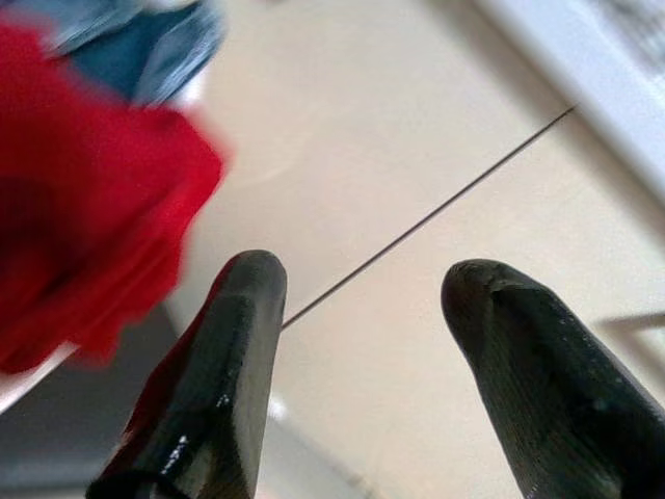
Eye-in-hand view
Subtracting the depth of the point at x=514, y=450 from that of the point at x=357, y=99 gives 30 cm.
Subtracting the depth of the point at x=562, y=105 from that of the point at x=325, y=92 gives 8 cm.
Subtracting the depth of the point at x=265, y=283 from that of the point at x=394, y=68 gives 26 cm.
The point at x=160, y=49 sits 25 cm from the camera.
